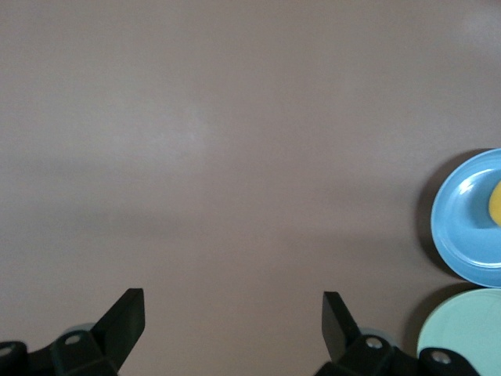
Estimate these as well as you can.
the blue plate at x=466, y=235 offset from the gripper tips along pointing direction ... 27 centimetres
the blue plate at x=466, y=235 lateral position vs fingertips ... Right by 32 centimetres
